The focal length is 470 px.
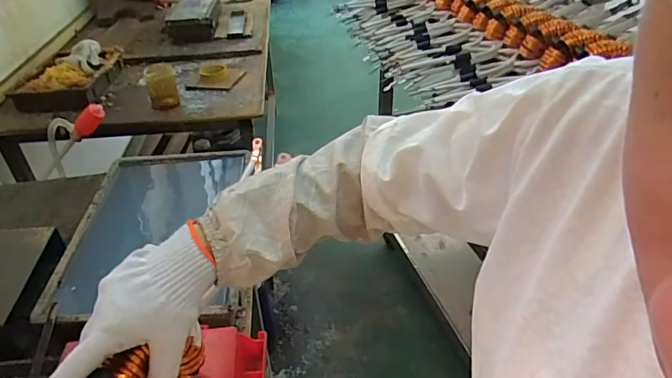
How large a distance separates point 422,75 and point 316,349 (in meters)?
1.004

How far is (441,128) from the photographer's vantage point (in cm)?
38.3

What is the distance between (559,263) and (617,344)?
0.158ft

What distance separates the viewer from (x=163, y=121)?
1.295 m

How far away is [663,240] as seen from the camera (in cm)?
11.1

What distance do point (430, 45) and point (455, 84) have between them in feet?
0.536

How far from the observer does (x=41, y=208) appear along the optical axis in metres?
0.977

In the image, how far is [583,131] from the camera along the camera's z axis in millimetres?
264

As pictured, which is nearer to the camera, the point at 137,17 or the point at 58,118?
the point at 58,118

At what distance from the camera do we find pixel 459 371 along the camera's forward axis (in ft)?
4.902

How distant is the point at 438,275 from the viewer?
1489 millimetres

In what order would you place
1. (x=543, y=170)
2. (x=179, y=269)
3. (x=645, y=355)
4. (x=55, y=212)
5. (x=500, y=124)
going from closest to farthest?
(x=645, y=355)
(x=543, y=170)
(x=500, y=124)
(x=179, y=269)
(x=55, y=212)

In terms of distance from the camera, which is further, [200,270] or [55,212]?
[55,212]

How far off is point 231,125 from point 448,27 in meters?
0.641

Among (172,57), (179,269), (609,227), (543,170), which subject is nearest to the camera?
(609,227)

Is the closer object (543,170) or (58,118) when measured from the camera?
(543,170)

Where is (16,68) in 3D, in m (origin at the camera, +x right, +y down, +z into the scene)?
(-1.165, -0.435, 1.655)

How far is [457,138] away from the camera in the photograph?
36.3 cm

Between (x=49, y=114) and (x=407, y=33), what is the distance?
1.034 meters

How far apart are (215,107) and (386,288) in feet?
3.278

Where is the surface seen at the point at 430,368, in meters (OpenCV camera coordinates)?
(0.298, 0.580, 1.516)

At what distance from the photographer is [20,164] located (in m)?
1.384

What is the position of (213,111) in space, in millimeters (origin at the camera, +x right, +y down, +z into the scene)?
(-350, -218, 1327)
